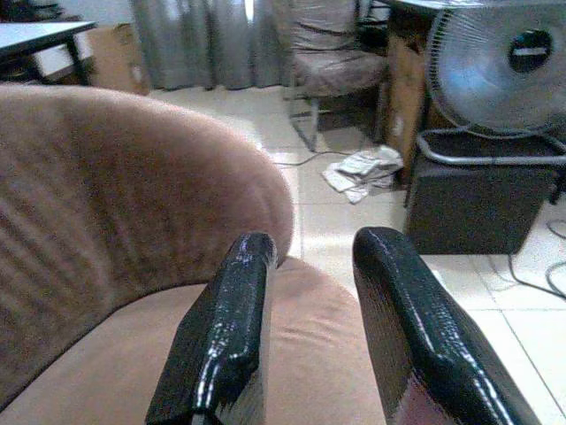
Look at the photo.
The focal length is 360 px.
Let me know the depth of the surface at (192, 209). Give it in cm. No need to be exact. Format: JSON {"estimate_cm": 54}
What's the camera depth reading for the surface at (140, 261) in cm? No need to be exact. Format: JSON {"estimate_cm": 56}
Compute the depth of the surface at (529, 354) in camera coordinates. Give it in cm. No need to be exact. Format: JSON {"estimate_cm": 87}
